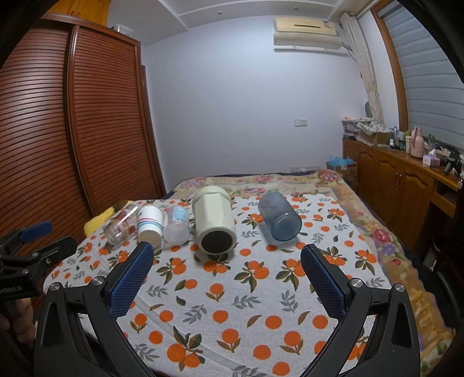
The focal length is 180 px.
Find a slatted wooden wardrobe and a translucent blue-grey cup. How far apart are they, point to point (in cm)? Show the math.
Slatted wooden wardrobe: pixel (78, 149), depth ≈ 67.3 cm
Translucent blue-grey cup: pixel (282, 221), depth ≈ 30.5 cm
Difference in the image plane ≈ 92.5 cm
Depth difference = 67.3 - 30.5 = 36.8 cm
Total distance = sqrt(difference in the image plane^2 + depth difference^2) = sqrt(92.5^2 + 36.8^2) = 99.6 cm
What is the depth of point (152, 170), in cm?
141.1
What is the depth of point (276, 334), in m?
0.16
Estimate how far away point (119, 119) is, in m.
0.99
